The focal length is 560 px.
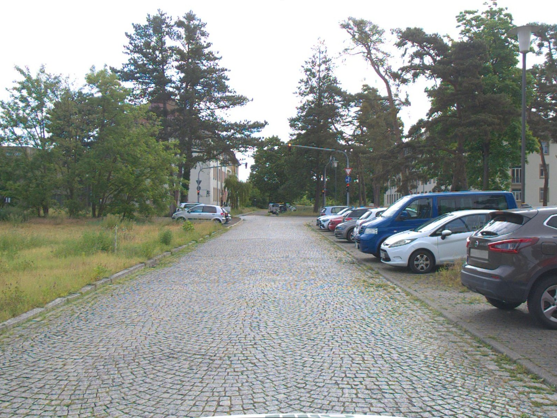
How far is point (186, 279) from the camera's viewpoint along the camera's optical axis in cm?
1218

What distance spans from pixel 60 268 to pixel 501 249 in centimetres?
991

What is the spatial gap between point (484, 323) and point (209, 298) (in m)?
4.33

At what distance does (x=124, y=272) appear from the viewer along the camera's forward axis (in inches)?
521

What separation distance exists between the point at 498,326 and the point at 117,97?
1344 inches

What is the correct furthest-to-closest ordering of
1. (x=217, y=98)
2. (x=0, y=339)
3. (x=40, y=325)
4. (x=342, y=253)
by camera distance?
(x=217, y=98)
(x=342, y=253)
(x=40, y=325)
(x=0, y=339)

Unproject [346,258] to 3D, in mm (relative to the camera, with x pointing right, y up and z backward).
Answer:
(2119, -1495, -17639)

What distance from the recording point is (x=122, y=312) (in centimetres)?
849

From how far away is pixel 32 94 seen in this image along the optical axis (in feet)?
117

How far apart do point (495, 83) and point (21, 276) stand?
45.0m

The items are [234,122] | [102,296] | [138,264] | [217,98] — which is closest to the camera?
[102,296]

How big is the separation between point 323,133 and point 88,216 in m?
46.7

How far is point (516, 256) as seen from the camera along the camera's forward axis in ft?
24.6

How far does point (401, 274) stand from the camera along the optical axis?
13602mm

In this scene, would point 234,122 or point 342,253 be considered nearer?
point 342,253

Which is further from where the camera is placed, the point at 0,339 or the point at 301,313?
the point at 301,313

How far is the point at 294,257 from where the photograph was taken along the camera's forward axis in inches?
677

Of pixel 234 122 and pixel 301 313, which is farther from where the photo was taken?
pixel 234 122

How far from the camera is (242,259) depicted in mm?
16469

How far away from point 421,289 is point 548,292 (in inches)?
150

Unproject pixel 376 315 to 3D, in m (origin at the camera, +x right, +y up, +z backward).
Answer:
(1.41, -1.46, -8.09)

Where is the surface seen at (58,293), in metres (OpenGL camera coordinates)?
(-3.75, -1.36, -9.59)

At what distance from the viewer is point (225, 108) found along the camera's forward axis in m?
60.5
